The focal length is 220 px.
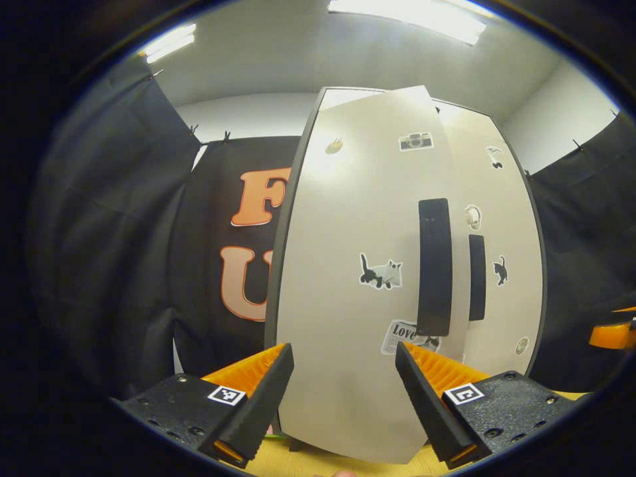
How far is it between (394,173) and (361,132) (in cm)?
13.2

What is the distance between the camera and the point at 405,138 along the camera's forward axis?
295 mm

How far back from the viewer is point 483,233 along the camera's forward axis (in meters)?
0.287

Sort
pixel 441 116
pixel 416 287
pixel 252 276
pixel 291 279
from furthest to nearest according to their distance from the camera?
pixel 252 276 → pixel 441 116 → pixel 291 279 → pixel 416 287

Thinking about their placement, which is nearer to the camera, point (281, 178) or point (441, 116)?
point (441, 116)

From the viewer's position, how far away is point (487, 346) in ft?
0.733

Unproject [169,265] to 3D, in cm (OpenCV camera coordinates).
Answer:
(-62.6, 12.2, 72.5)

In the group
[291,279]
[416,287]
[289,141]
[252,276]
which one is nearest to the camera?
[416,287]

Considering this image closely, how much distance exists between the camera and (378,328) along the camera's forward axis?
0.247 m

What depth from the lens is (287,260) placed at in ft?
1.014

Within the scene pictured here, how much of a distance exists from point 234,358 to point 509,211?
1060mm

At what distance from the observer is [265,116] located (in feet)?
5.292

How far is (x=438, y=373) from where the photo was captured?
80mm

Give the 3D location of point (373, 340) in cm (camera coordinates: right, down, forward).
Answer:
(7.0, 15.5, 24.4)

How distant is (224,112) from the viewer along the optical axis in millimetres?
1638

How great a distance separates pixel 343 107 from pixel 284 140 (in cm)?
61.5

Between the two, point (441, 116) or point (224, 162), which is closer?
point (441, 116)

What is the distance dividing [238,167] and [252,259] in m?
0.502

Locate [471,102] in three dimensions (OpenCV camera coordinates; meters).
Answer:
(1.483, -1.612, 1.278)

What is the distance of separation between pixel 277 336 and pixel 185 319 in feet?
2.276

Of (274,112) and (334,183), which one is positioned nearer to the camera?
(334,183)

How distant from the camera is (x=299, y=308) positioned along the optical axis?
0.284 metres

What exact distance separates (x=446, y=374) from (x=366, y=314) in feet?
0.604
